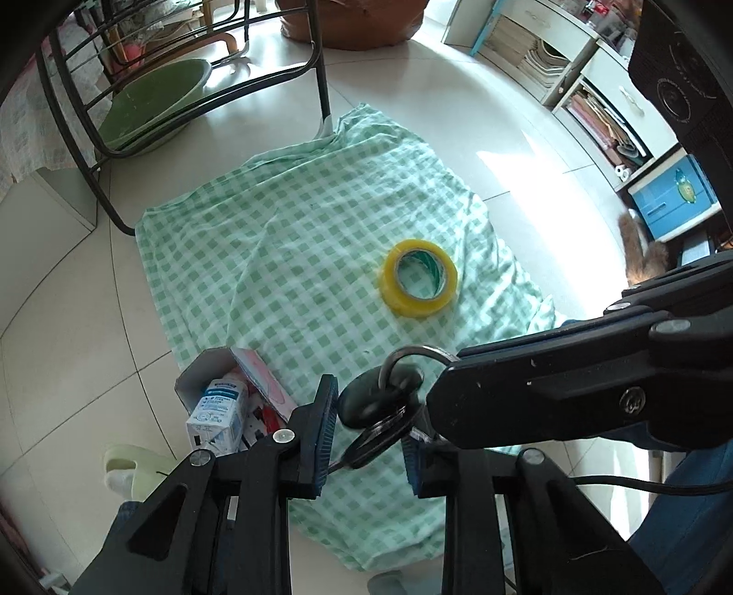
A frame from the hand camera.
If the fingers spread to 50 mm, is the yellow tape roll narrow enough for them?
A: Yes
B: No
B
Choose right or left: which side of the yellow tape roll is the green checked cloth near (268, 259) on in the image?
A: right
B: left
B
